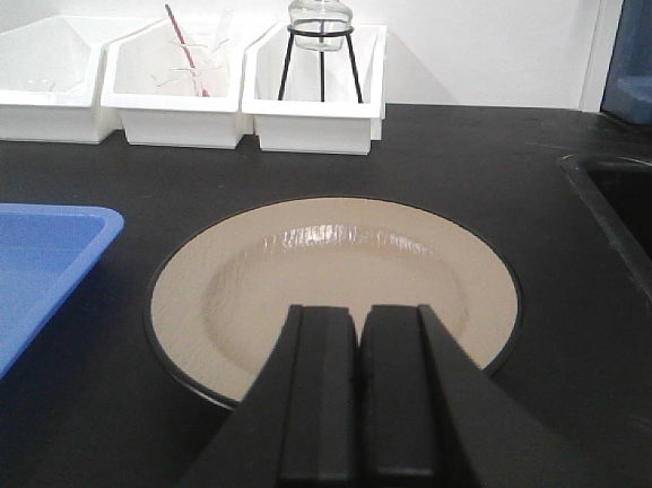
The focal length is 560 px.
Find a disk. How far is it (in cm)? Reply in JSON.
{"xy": [339, 273], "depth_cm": 39.4}
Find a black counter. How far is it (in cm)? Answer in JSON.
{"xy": [544, 162], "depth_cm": 64.1}
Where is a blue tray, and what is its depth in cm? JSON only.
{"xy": [44, 251], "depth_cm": 45.2}
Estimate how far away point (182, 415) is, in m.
0.31
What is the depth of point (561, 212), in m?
0.53
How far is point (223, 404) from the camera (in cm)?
26.8
